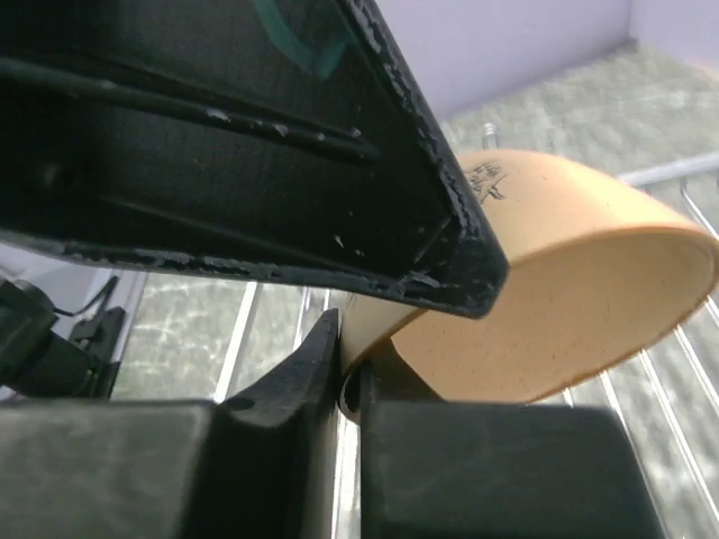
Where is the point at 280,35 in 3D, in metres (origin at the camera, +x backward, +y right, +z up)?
(-0.060, -0.012, 0.031)

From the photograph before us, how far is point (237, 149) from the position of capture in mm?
65

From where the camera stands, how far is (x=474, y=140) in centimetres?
53.4

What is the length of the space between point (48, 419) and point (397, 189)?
0.173 ft

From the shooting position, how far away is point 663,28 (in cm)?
53.1

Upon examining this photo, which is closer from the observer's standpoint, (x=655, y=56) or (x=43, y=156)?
(x=43, y=156)

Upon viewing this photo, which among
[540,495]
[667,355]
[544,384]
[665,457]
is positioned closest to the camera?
[540,495]

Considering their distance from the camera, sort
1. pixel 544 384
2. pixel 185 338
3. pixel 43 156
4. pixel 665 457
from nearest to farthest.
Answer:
pixel 43 156 → pixel 544 384 → pixel 665 457 → pixel 185 338

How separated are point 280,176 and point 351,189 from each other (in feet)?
0.037

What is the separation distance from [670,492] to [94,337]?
1.806ft

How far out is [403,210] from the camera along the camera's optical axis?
0.237 feet

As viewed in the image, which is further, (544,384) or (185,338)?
(185,338)

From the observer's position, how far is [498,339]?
170 millimetres

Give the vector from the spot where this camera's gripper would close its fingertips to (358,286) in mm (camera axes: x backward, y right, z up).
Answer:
(72, 4, 15)

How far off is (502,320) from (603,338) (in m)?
0.035

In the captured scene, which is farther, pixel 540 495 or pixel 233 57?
pixel 233 57

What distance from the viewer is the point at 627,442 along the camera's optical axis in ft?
0.109

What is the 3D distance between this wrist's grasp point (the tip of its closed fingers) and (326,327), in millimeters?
25

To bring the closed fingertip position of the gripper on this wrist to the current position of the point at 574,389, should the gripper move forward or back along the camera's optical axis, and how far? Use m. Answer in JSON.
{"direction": "forward", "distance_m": 0.150}

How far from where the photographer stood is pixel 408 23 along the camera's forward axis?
21.61 inches

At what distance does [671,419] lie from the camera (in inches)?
10.50

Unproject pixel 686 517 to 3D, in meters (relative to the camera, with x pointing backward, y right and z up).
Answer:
(-0.235, 0.171, -0.134)

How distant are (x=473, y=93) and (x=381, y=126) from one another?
0.620m

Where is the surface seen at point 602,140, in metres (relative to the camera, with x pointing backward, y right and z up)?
(-0.456, 0.244, 0.132)

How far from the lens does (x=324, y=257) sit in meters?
0.075

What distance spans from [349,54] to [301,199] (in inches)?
0.88

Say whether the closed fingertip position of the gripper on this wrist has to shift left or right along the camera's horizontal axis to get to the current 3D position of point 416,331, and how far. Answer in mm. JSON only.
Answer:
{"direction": "right", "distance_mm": 23}
